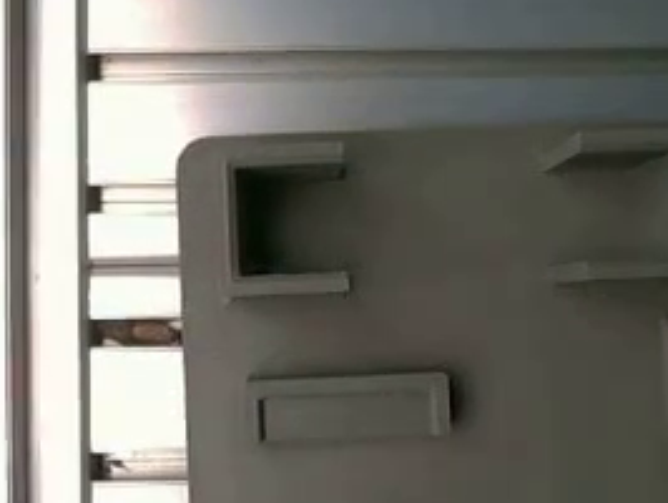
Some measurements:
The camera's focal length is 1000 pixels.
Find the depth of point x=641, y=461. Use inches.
11.5 inches.

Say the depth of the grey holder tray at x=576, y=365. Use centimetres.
29.2 centimetres.

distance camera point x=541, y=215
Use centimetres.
29.3 centimetres.

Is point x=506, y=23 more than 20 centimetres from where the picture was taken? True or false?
True.

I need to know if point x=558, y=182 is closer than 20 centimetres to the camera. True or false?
False.

